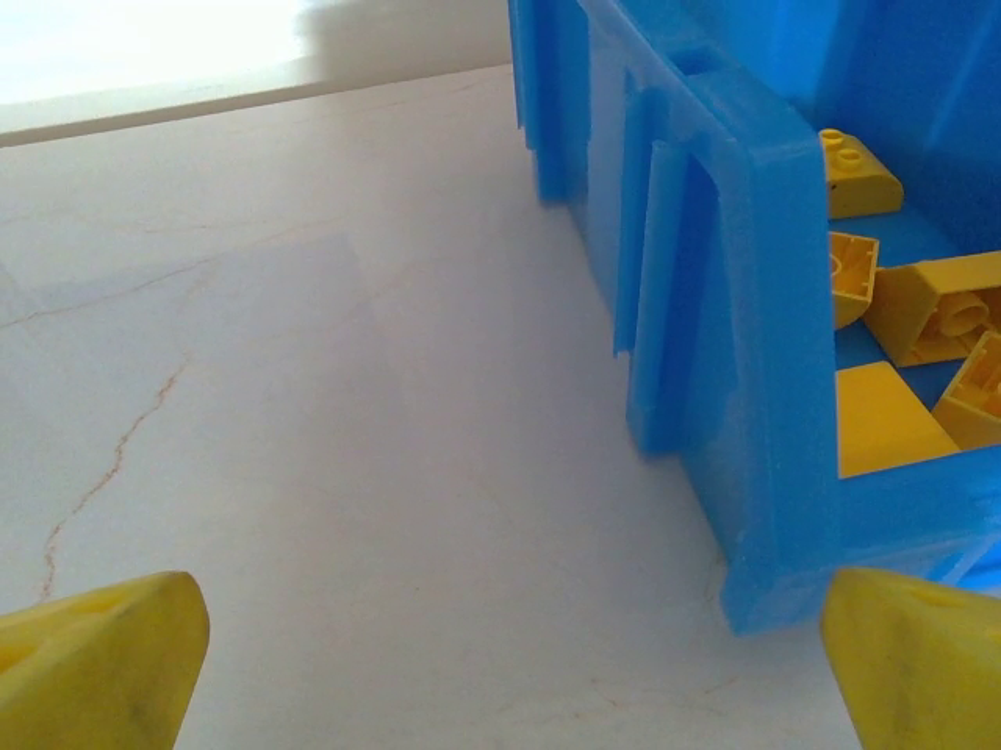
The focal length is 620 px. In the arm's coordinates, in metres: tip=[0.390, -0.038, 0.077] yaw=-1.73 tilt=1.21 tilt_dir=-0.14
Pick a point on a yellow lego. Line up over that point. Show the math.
Yellow lego: at (864, 188)
Going straight down, the gripper lands at: (531, 718)
Gap right in the picture: about 0.134 m
Gap up in the picture: about 0.171 m
Picture right, in the arm's axes = (cos(yaw), sin(yaw)) = (cos(-1.73), sin(-1.73)) = (-0.159, -0.987)
Picture up, in the arm's axes = (-sin(yaw), cos(yaw)) = (0.987, -0.159)
Move = gap right * picture right + gap up * picture up = 0.134 * (-0.159, -0.987) + 0.171 * (0.987, -0.159) = (0.147, -0.159) m
New position = tip + move = (0.390, -0.038) + (0.147, -0.159) = (0.537, -0.197) m
Length of the move = sqrt(0.147^2 + (-0.159)^2) = 0.217 m
Lined up before moving (within 0.02 m)? 0.217 >= 0.02, so no
